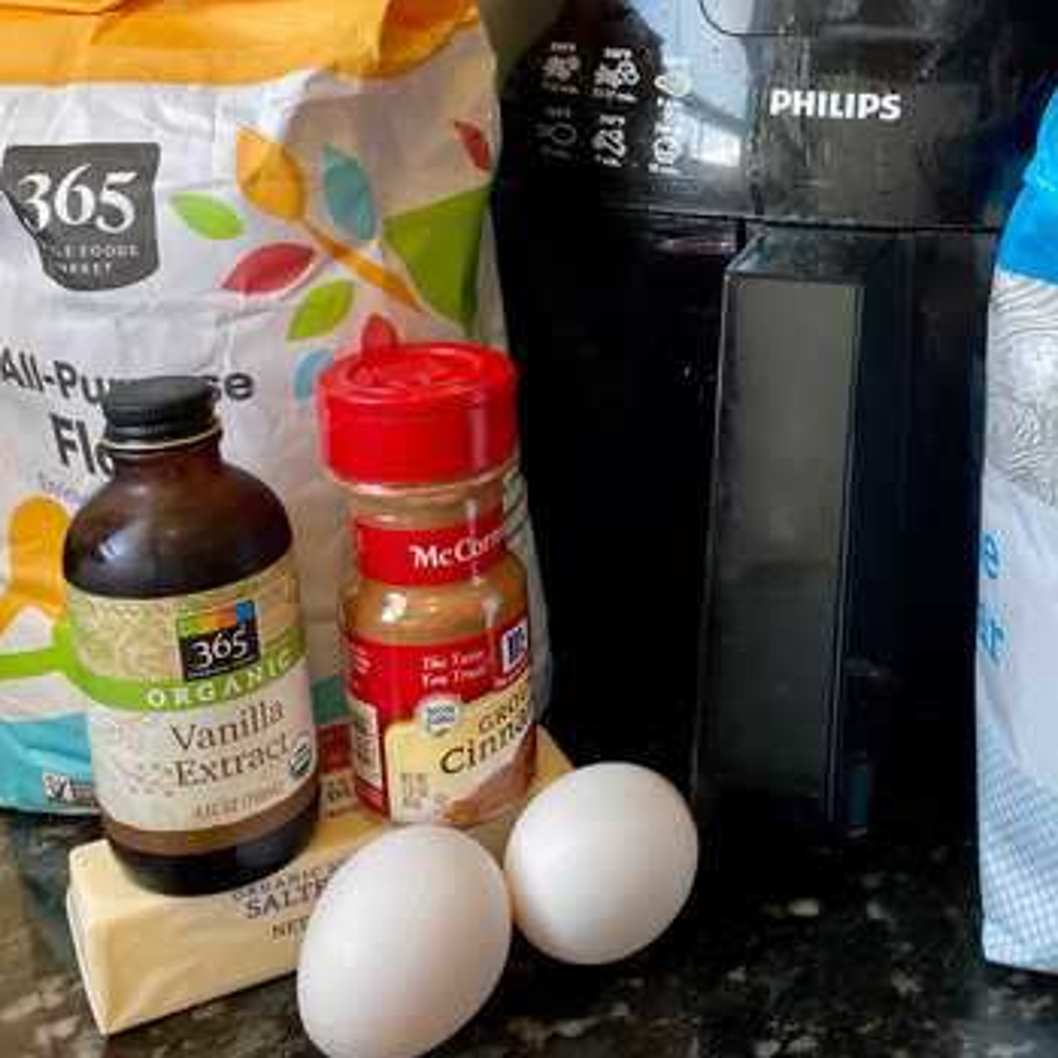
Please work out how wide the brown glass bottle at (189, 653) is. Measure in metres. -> 0.050 metres
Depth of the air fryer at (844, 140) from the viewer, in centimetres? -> 63.4 centimetres
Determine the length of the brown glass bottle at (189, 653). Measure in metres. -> 0.113 metres
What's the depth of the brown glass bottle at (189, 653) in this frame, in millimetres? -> 589 millimetres
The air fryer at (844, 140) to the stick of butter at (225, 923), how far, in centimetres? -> 22.8 centimetres
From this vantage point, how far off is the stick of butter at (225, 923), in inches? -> 23.8 inches
